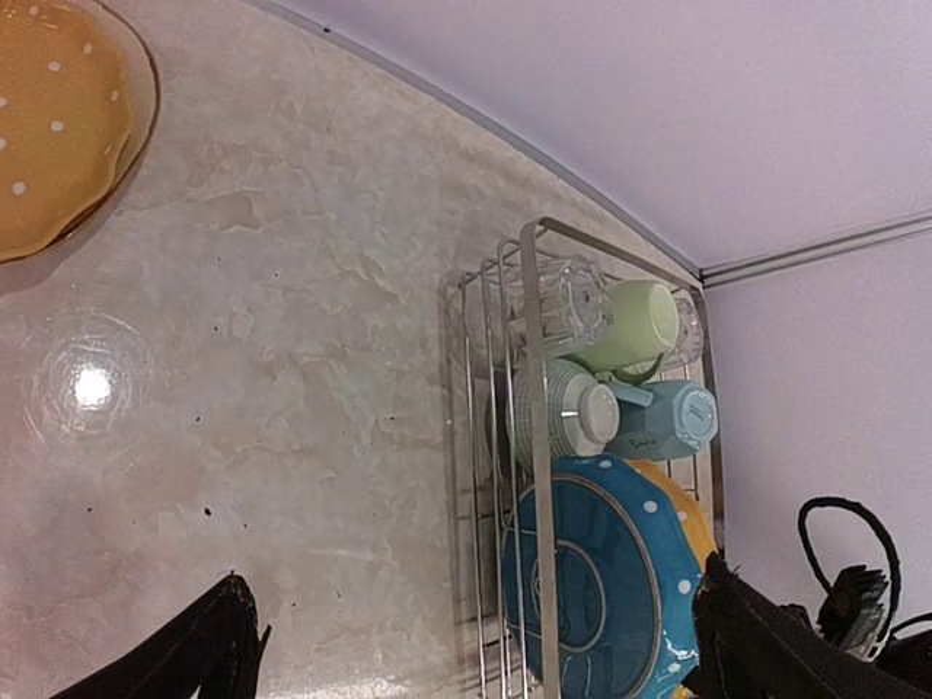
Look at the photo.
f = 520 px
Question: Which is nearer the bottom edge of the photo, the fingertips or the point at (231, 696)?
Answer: the point at (231, 696)

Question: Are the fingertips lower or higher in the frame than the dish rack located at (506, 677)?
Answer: higher

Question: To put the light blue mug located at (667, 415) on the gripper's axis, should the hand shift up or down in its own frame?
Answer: down

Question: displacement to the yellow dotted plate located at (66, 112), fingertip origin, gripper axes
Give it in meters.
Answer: 0.231 to the left, 0.117 up and 0.187 forward

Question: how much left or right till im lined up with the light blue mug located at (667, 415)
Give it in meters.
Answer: 0.174 to the right

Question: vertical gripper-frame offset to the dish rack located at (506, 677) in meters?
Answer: 0.350 down

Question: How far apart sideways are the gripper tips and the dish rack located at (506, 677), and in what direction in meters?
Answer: 0.034 to the right

